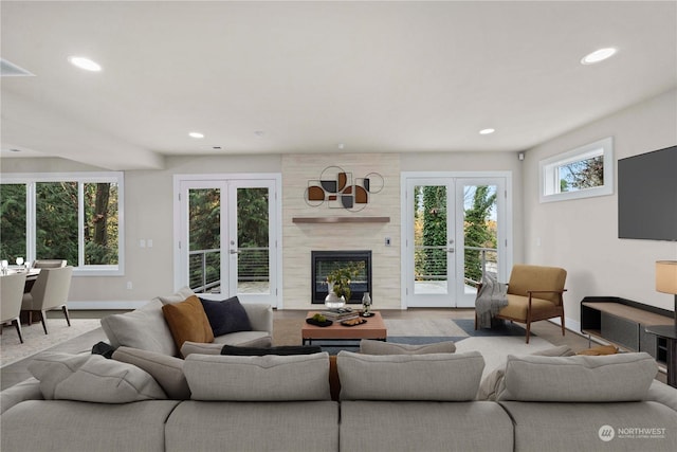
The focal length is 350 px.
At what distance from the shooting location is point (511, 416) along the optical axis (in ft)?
4.08

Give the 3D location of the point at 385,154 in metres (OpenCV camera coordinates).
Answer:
(0.74, -1.14, 5.58)

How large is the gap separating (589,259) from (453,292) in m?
1.98

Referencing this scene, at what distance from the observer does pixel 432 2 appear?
6.07 ft

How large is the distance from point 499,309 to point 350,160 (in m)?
3.00

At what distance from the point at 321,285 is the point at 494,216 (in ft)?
9.72

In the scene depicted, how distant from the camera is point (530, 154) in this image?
5.33 meters

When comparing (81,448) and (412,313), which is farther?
(412,313)

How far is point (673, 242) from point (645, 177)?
652 millimetres

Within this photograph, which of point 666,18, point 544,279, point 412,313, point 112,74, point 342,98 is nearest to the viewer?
point 666,18

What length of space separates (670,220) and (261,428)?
366 centimetres

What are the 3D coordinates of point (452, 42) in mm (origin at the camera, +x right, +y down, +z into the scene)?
(723, -1164, 2244)

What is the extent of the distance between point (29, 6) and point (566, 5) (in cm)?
282

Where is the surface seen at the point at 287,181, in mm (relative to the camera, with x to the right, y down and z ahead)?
(-814, -705, 5602)

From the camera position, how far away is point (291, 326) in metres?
4.59

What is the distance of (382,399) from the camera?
4.34 ft

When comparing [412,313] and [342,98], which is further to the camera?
[412,313]

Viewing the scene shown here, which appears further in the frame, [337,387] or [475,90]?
[475,90]

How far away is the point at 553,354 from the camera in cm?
154

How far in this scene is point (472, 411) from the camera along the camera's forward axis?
4.13ft

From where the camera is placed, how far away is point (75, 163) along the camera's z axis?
5727 millimetres

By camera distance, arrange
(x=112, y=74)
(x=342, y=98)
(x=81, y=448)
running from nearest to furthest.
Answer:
1. (x=81, y=448)
2. (x=112, y=74)
3. (x=342, y=98)

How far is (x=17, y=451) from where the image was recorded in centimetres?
121
